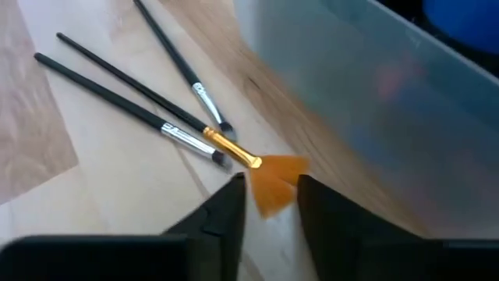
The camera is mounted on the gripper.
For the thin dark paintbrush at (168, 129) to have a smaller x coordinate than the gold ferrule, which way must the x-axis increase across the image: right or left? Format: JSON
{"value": "right"}
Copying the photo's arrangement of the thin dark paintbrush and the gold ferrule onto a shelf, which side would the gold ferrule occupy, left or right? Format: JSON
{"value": "right"}
